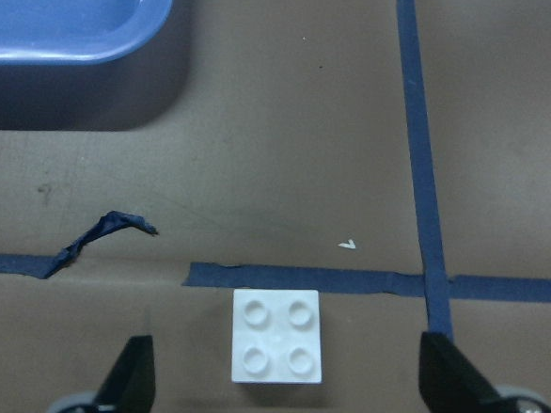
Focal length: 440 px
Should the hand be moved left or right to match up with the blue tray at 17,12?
That's left.
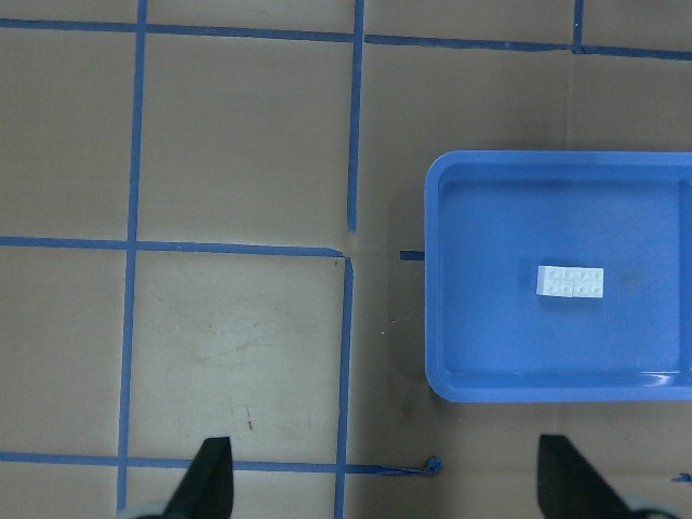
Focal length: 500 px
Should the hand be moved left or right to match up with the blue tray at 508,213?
That's right.
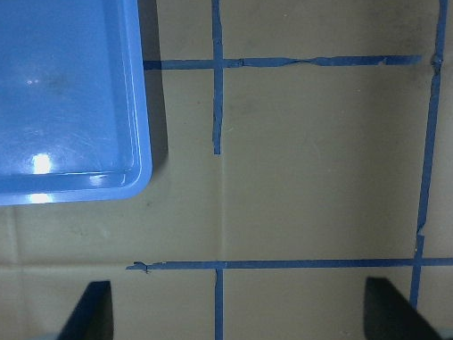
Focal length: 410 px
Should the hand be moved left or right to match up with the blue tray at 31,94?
That's left.
